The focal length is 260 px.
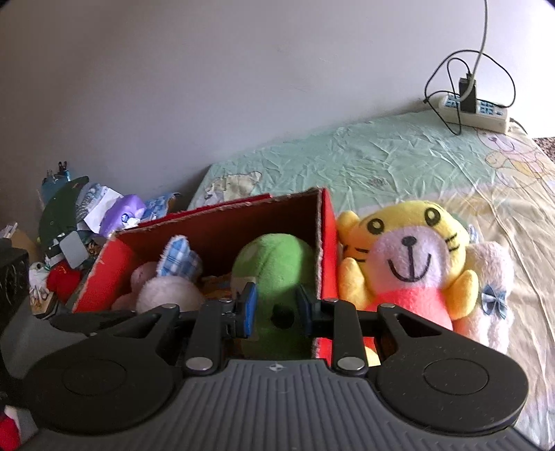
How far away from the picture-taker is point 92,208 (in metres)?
0.579

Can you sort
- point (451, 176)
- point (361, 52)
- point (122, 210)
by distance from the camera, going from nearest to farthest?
point (451, 176), point (361, 52), point (122, 210)

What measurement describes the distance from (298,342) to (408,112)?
58.3 cm

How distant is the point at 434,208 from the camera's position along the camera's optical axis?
0.196m

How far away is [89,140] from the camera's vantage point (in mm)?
630

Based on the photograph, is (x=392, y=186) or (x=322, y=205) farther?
(x=392, y=186)

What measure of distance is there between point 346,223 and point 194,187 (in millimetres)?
589

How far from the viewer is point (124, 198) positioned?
0.598 m

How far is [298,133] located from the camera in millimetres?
589

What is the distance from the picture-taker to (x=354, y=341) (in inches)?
2.56

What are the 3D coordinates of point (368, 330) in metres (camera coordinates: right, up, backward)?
(0.034, -0.039, -0.086)

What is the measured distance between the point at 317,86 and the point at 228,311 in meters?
0.540

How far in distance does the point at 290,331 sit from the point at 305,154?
0.446 metres

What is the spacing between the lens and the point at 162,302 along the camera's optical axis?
0.654 ft

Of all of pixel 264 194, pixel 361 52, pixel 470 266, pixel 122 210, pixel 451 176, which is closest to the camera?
pixel 470 266

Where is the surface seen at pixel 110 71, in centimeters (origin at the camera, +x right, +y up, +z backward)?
(-43.4, 39.9, -48.0)

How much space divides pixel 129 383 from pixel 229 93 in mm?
600

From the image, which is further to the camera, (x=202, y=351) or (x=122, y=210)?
(x=122, y=210)

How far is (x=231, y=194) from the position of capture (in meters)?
0.511

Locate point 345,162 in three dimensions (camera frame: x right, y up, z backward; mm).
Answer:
(124, 116, -455)

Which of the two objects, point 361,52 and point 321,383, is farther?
point 361,52

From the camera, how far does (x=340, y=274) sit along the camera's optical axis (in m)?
0.197

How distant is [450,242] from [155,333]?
208 mm
